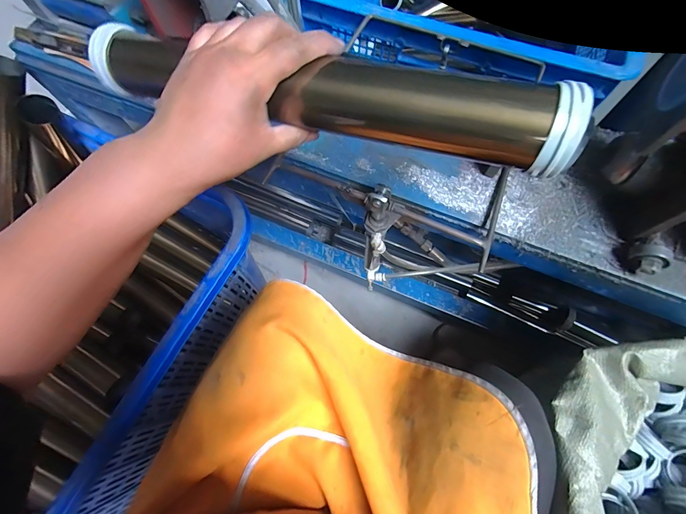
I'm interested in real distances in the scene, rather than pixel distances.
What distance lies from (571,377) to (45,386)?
2.501ft

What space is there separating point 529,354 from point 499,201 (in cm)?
49.1

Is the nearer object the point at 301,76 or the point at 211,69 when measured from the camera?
the point at 211,69

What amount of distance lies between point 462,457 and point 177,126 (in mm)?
374

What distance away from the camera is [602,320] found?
81.5 cm

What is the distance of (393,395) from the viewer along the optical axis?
0.408 metres

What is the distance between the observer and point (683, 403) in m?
0.447

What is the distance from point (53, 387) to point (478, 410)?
2.086 feet

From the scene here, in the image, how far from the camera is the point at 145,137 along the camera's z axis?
22.1 centimetres

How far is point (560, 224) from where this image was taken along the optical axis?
390 millimetres

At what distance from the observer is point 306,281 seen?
919mm

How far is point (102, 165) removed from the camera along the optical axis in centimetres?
21.9

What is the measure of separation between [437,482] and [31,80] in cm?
79.2

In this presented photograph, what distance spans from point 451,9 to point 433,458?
974 mm

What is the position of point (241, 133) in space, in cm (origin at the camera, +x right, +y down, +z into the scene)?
(-7.0, -8.5, 22.8)

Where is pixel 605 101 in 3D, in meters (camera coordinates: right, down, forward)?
(0.418, -0.247, 0.526)

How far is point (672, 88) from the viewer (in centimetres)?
27.5

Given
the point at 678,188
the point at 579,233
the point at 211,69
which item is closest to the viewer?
the point at 211,69

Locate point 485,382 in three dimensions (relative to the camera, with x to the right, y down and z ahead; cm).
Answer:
(14.8, 13.0, 34.3)

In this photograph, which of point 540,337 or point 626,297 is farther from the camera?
point 540,337

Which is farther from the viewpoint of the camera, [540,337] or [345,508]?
[540,337]

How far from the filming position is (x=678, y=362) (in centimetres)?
40.5

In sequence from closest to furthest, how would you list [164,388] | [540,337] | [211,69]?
[211,69]
[164,388]
[540,337]
